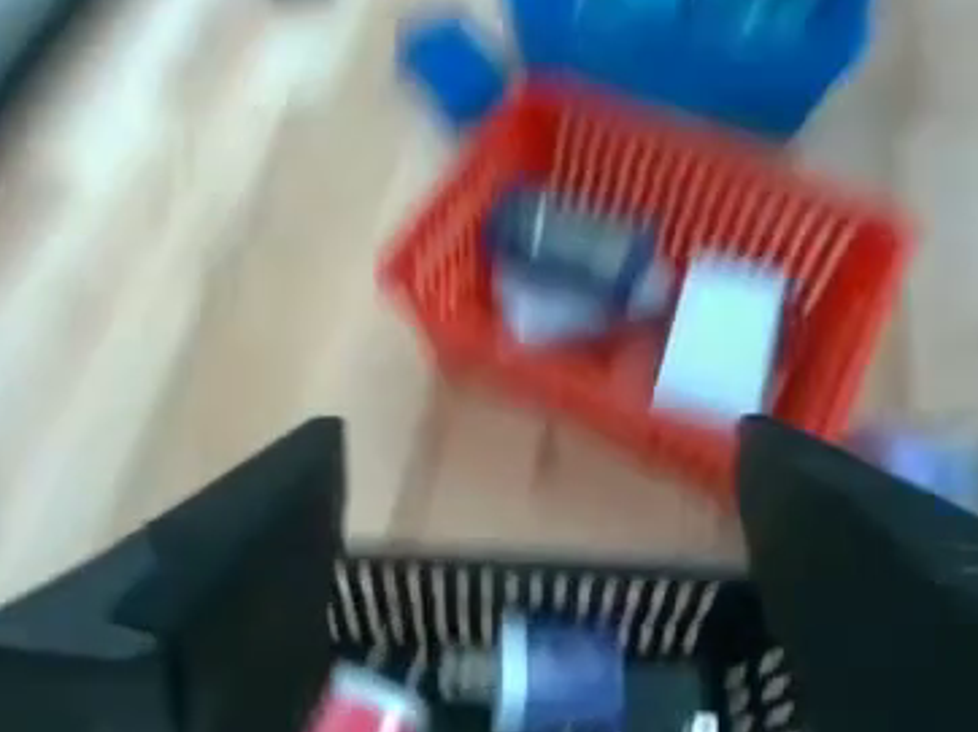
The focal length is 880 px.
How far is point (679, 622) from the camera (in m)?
0.253
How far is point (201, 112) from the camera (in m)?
0.416
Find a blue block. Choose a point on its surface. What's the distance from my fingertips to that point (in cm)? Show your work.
Where the fingertips would meet: pixel (548, 449), depth ≈ 11.0 cm
Blue block: pixel (449, 63), depth ≈ 41.2 cm
Forward = object depth - fingertip depth = 41.2 - 11.0 = 30.2 cm
Right of the fingertips ≈ -1.8 cm
Down from the fingertips ≈ -12.9 cm
Distance = √(forward² + right² + down²) = √(30.2² + (-1.8)² + (-12.9)²) = 32.9 cm
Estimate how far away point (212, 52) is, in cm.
44.0
